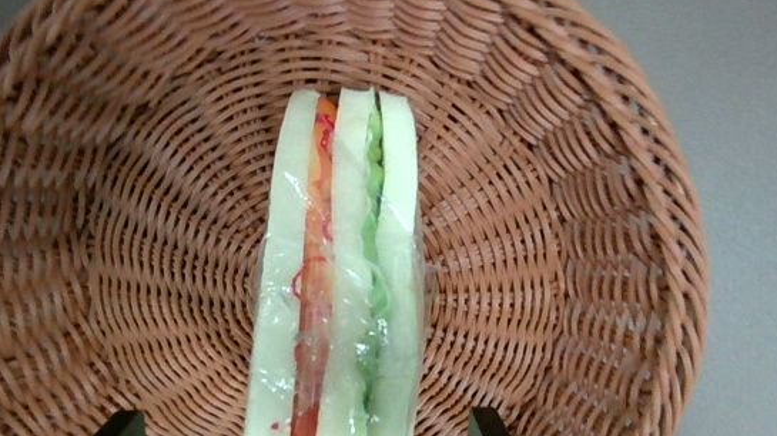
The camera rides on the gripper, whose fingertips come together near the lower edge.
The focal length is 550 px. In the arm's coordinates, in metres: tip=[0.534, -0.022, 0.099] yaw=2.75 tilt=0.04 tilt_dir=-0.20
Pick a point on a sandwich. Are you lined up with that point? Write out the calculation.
Sandwich: at (335, 334)
Where the gripper would land: (339, 417)
Offset right in the image ≈ 0.000 m
Offset up in the image ≈ 0.027 m
Image right, in the arm's axes = (cos(yaw), sin(yaw)) = (cos(2.75), sin(2.75)) = (-0.924, 0.382)
Image up, in the arm's axes = (-sin(yaw), cos(yaw)) = (-0.382, -0.924)
Move = offset right × image right + offset up × image up = 0.000 × (-0.924, 0.382) + 0.027 × (-0.382, -0.924) = (-0.010, -0.025) m
Target = tip + move = (0.534, -0.022) + (-0.010, -0.025) = (0.524, -0.047) m
Length of the move = √((-0.010)² + (-0.025)²) = 0.027 m
Lined up (within 0.02 m)? 0.027 ≥ 0.02, so no
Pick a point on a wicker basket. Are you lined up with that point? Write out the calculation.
Wicker basket: at (570, 262)
Where the gripper would land: (339, 417)
Offset right in the image ≈ 0.091 m
Offset up in the image ≈ 0.029 m
Image right, in the arm's axes = (cos(yaw), sin(yaw)) = (cos(2.75), sin(2.75)) = (-0.924, 0.382)
Image up, in the arm's axes = (-sin(yaw), cos(yaw)) = (-0.382, -0.924)
Move = offset right × image right + offset up × image up = 0.091 × (-0.924, 0.382) + 0.029 × (-0.382, -0.924) = (-0.095, 0.008) m
Target = tip + move = (0.534, -0.022) + (-0.095, 0.008) = (0.439, -0.014) m
Length of the move = √((-0.095)² + 0.008²) = 0.095 m
Lined up (within 0.02 m)? 0.095 ≥ 0.02, so no
